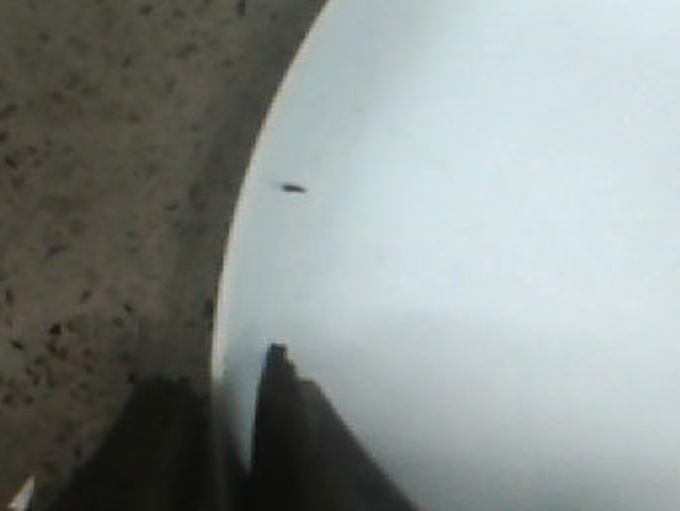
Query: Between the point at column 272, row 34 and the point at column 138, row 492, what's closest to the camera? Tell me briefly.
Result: The point at column 138, row 492, it seems.
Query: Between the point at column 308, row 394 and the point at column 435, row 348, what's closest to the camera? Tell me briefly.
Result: The point at column 308, row 394, it seems.
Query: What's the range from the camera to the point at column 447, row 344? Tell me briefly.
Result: Roughly 14.8 centimetres.
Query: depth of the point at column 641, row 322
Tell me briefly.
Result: Around 15.7 centimetres.
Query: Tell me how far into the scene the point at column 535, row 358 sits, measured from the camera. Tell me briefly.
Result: Maybe 15.2 centimetres.
